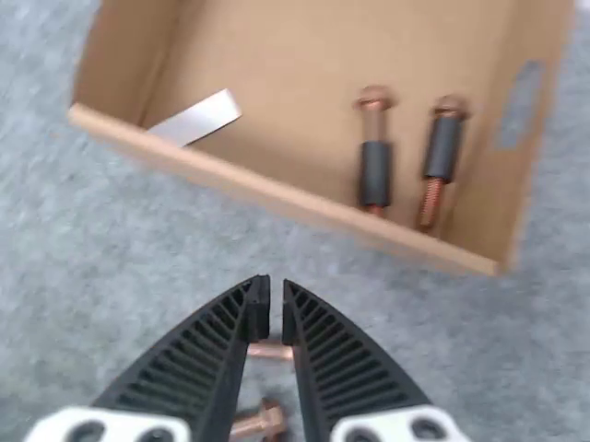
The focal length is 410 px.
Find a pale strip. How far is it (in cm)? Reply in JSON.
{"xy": [194, 121], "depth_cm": 23.3}
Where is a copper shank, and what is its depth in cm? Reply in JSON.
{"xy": [269, 350], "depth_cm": 21.7}
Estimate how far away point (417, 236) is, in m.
0.17
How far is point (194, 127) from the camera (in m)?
0.23
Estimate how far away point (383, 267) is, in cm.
23.5
